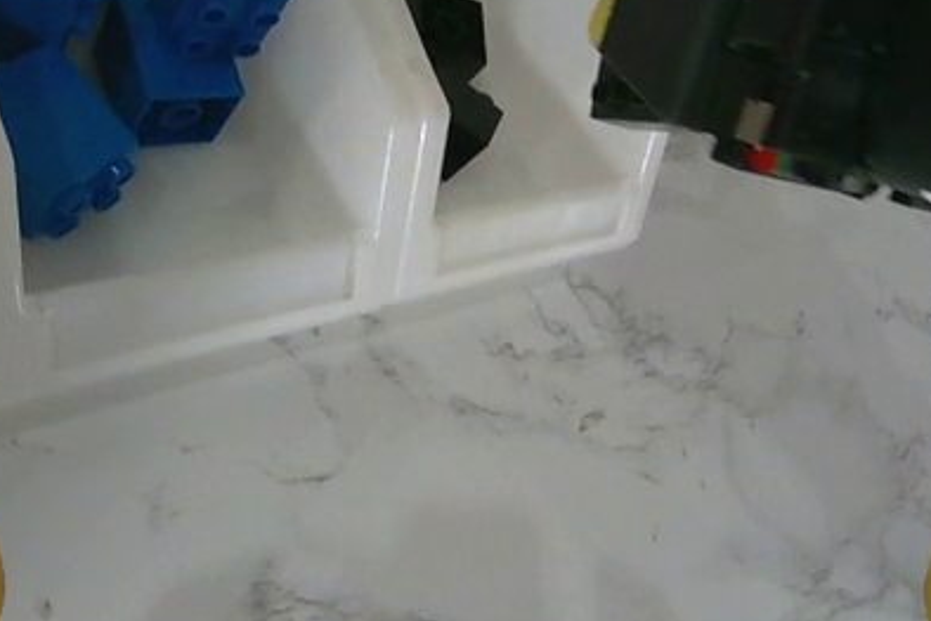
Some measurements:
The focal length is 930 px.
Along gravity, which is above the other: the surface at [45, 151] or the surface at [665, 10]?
The surface at [665, 10]
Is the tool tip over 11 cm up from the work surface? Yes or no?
Yes
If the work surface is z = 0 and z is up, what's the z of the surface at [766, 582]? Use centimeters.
0.0 cm
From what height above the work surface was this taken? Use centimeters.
27.2 cm
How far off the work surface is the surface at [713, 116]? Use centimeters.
15.0 cm
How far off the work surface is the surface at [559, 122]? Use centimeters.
2.9 cm
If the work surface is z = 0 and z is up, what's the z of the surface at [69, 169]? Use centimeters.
3.4 cm
